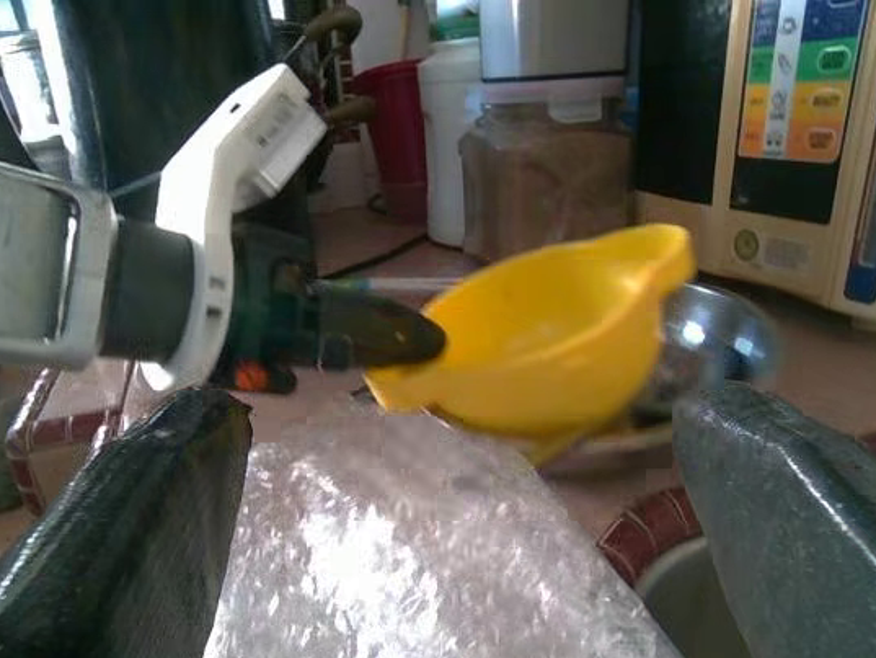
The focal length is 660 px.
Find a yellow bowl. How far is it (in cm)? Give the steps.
Location: (547, 382)
Endpoints: (369, 382), (659, 317)
Apparent span = √((659 - 369)² + (382 - 317)²) = 297 px
Actual span ≈ 11.4 cm
Distance = focal length × actual span / apparent span = 660 × 11.4 / 297 = 25.3 cm
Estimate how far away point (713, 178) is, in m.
0.425
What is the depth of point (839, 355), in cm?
36.3
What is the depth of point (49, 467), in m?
0.354
